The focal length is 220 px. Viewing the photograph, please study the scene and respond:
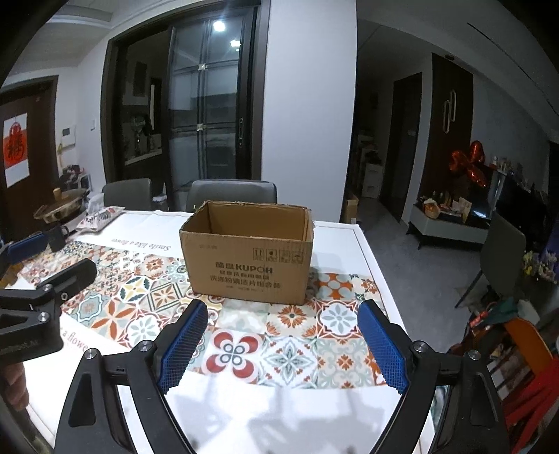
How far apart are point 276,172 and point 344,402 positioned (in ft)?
4.611

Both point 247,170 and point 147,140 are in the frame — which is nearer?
point 247,170

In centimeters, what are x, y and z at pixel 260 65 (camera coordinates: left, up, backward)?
(15.0, 115.6, -106.6)

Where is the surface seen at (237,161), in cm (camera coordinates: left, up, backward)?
(33.5, 58.5, -150.3)

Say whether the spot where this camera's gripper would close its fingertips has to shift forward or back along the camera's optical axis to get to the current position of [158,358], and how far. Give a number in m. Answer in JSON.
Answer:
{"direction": "back", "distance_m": 0.065}

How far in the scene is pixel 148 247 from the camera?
56.4cm

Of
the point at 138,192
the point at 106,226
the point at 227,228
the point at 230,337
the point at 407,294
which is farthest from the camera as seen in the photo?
the point at 407,294

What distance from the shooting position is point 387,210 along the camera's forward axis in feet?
10.029

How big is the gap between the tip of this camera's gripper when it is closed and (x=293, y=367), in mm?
234

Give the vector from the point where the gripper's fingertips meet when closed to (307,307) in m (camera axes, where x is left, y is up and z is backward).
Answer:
(-0.047, -0.096, -0.284)

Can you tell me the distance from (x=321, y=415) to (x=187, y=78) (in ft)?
6.389

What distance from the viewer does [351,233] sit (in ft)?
2.299

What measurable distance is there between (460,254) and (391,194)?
142.0 centimetres

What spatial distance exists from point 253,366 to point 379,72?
4105 millimetres

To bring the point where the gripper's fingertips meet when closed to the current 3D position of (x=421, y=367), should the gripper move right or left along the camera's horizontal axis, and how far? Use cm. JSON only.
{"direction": "right", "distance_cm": 5.1}

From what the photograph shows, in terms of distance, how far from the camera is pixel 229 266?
0.372 metres

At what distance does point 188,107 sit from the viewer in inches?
51.88

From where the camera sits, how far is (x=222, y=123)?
4.549 ft

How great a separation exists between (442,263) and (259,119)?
7.242ft

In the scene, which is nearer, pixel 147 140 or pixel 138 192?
pixel 138 192

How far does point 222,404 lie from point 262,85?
154.7cm

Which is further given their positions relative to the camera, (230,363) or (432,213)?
(432,213)

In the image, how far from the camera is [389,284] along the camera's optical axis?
156.8cm

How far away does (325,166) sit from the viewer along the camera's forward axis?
139.7cm

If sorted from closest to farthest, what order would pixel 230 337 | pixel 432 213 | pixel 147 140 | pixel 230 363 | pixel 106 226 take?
pixel 230 363
pixel 230 337
pixel 106 226
pixel 432 213
pixel 147 140

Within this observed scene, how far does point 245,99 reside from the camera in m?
1.268

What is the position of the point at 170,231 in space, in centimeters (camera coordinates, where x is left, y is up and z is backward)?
(37.8, 3.1, -65.8)
